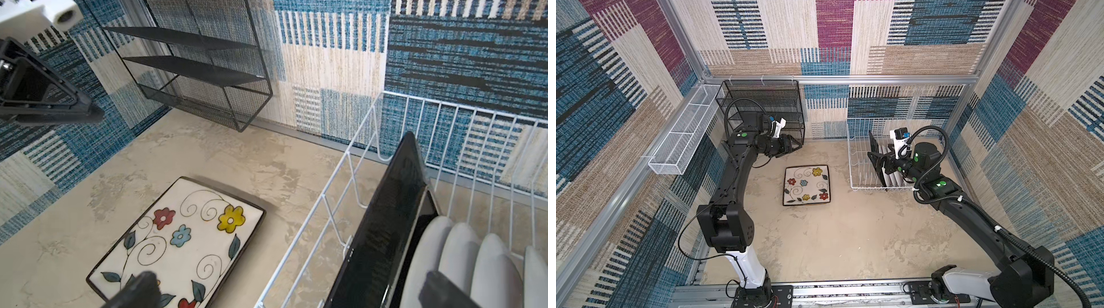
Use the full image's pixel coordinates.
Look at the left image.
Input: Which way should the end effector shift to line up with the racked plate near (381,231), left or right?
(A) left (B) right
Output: B
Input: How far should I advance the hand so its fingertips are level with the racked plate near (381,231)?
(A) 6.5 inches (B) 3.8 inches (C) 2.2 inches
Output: B
